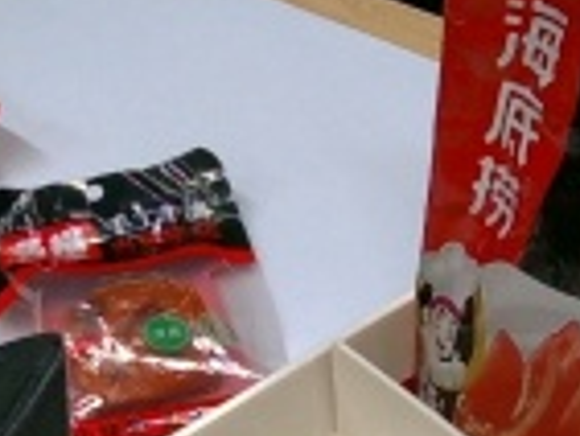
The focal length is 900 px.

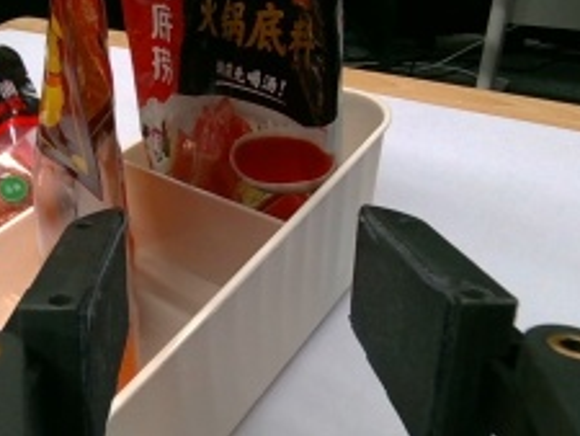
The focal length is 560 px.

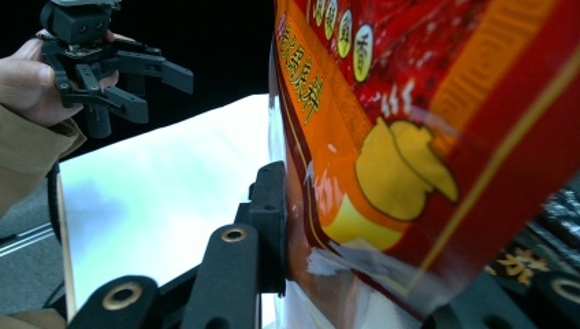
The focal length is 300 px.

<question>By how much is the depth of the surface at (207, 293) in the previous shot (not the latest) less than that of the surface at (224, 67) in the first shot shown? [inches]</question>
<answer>9.3 inches</answer>
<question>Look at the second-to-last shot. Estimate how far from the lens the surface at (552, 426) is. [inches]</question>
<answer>2.4 inches</answer>
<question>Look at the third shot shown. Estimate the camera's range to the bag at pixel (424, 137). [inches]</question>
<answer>1.7 inches</answer>
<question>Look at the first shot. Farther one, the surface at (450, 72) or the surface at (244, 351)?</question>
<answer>the surface at (244, 351)</answer>
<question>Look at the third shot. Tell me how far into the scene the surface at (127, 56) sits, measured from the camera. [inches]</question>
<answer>12.6 inches</answer>
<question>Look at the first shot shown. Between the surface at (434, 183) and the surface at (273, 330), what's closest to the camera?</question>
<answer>the surface at (434, 183)</answer>
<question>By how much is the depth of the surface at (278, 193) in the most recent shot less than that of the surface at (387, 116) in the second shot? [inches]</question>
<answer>5.8 inches</answer>
